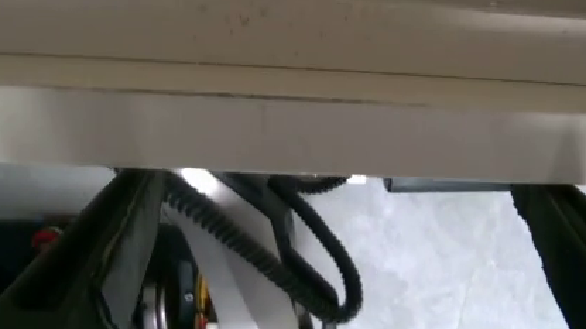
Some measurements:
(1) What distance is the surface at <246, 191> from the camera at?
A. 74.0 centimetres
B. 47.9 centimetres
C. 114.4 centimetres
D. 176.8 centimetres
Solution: B. 47.9 centimetres
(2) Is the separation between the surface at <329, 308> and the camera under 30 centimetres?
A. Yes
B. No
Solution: B. No
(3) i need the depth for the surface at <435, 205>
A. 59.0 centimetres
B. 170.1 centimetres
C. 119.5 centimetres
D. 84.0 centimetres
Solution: D. 84.0 centimetres
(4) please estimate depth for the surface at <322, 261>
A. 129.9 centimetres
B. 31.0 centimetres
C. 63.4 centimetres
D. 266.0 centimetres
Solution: C. 63.4 centimetres
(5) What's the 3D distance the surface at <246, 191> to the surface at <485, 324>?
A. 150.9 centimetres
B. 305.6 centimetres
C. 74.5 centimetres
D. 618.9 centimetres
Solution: C. 74.5 centimetres
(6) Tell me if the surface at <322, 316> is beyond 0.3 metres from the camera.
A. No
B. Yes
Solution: B. Yes
